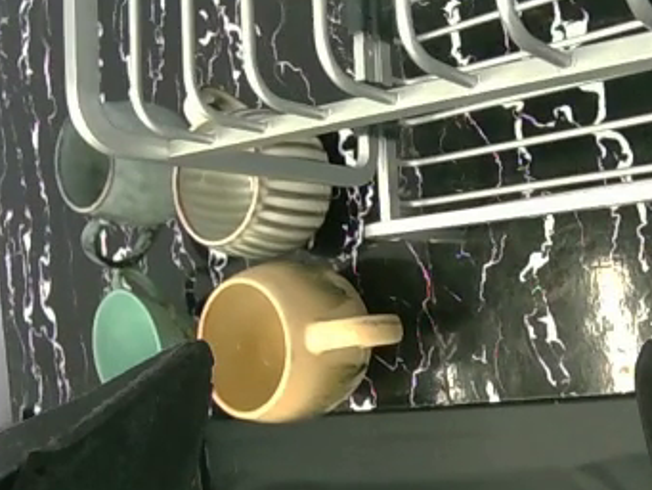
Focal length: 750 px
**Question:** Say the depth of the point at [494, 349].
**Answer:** The camera is 44.3 cm from the point at [494, 349].

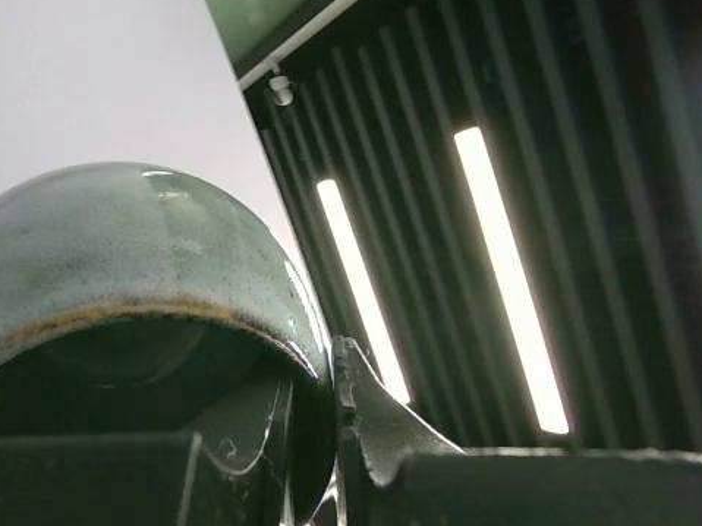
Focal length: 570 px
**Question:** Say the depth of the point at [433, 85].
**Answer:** The camera is 234.2 cm from the point at [433, 85].

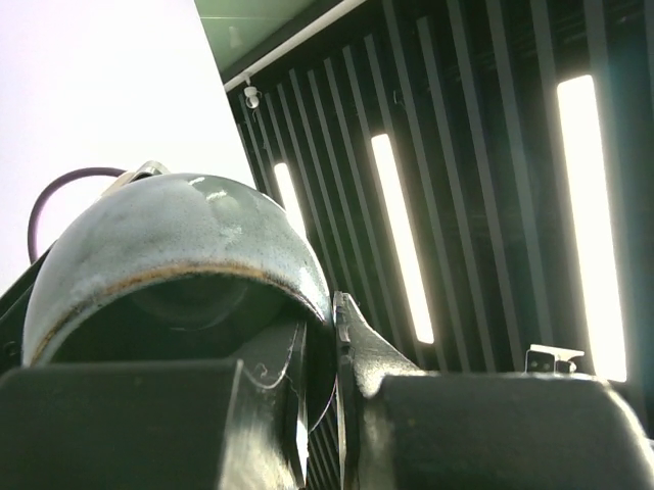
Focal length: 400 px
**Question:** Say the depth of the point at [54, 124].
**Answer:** The camera is 71.7 cm from the point at [54, 124].

